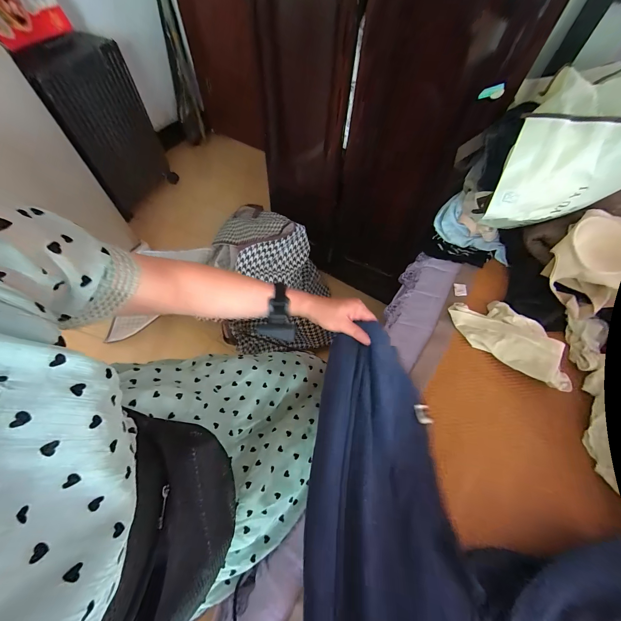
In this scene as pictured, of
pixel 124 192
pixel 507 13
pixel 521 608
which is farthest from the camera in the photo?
pixel 124 192

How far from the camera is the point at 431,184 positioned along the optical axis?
2.817 ft

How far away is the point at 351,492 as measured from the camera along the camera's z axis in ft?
1.24

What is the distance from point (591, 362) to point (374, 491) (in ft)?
1.80

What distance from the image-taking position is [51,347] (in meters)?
0.20

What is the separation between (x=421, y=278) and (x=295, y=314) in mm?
450

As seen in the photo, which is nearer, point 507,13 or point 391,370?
point 391,370

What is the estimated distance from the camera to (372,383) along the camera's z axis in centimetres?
43.9

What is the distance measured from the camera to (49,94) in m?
0.95

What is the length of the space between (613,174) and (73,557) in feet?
2.96

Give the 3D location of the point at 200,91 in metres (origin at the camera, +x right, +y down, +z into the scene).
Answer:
(-0.619, -1.231, 1.560)

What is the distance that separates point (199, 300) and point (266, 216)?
791 millimetres

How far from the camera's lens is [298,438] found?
497 millimetres

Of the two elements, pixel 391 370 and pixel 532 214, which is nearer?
pixel 391 370

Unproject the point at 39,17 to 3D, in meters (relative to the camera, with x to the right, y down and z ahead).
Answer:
(-0.889, -0.963, 0.911)

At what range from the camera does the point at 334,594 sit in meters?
0.30

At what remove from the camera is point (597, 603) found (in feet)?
1.15

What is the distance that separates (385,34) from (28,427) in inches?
38.20

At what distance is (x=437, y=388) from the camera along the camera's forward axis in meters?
0.56

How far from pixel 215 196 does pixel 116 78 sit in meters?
0.63

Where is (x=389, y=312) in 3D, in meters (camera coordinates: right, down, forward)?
(0.228, 0.006, 0.799)

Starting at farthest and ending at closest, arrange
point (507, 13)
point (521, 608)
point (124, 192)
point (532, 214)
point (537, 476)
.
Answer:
point (124, 192) → point (507, 13) → point (532, 214) → point (537, 476) → point (521, 608)
